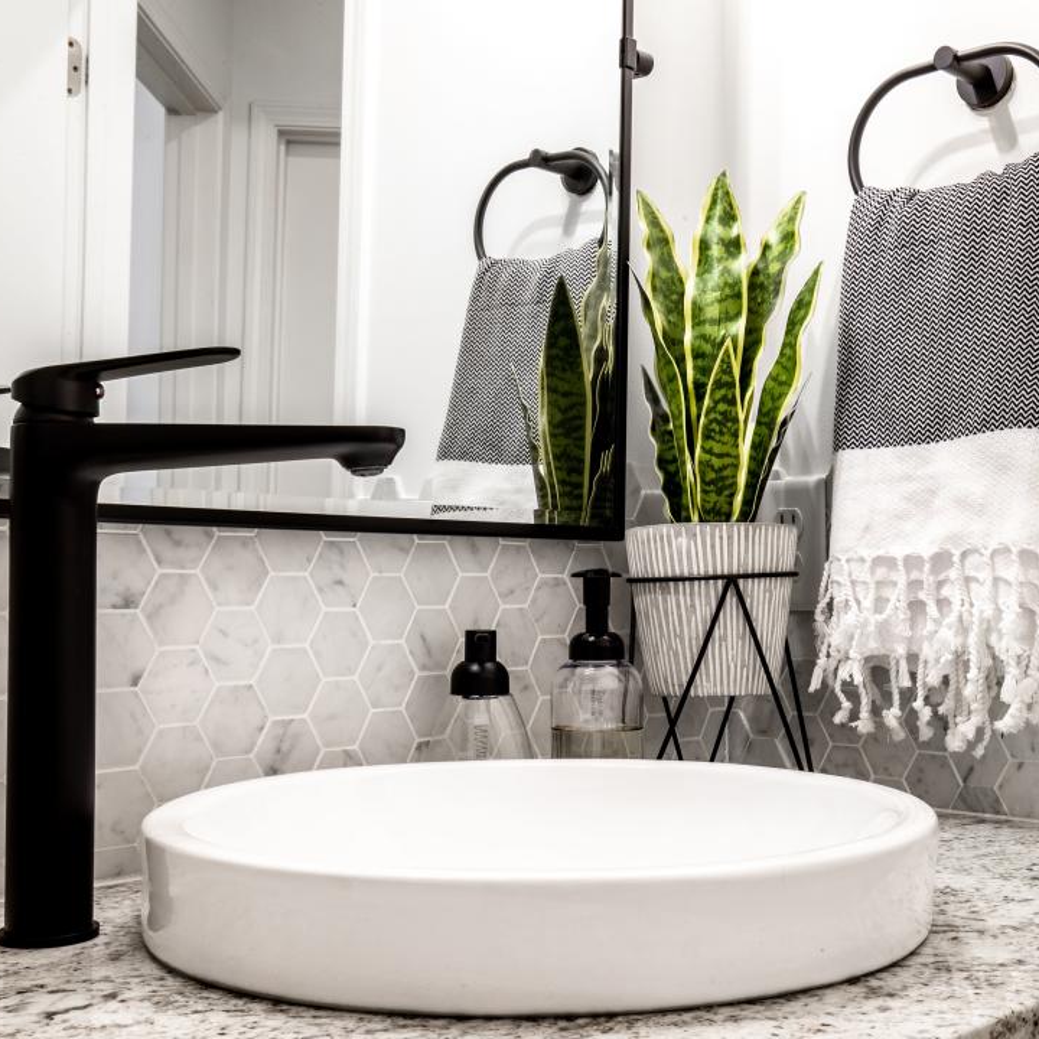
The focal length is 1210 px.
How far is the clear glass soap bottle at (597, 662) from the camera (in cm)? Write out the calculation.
Edges: (597, 568), (597, 758)
Actual size ≈ 16.7 cm
Size in the image = 758 − 568 = 190 px
Distance = focal length × actual size ÷ size in the image = 1210 × 16.7 ÷ 190 = 106.4 cm
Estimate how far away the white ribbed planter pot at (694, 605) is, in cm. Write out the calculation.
Edges: (710, 523), (710, 696)
Actual size ≈ 15.6 cm
Size in the image = 696 − 523 = 173 px
Distance = focal length × actual size ÷ size in the image = 1210 × 15.6 ÷ 173 = 109.1 cm
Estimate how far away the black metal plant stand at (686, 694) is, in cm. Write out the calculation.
Edges: (715, 574), (715, 761)
Actual size ≈ 16.7 cm
Size in the image = 761 − 574 = 187 px
Distance = focal length × actual size ÷ size in the image = 1210 × 16.7 ÷ 187 = 108.1 cm
